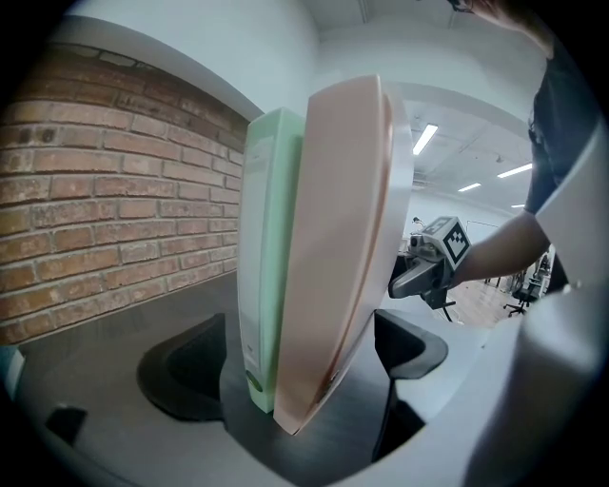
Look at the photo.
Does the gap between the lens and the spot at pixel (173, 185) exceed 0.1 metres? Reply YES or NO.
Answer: YES
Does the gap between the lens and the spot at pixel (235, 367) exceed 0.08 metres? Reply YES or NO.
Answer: YES
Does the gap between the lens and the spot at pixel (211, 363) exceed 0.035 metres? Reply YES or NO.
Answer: YES
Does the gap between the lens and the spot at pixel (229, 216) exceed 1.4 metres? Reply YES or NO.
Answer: NO
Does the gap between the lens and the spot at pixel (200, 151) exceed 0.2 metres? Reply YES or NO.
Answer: YES
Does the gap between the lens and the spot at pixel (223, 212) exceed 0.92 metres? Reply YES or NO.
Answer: NO
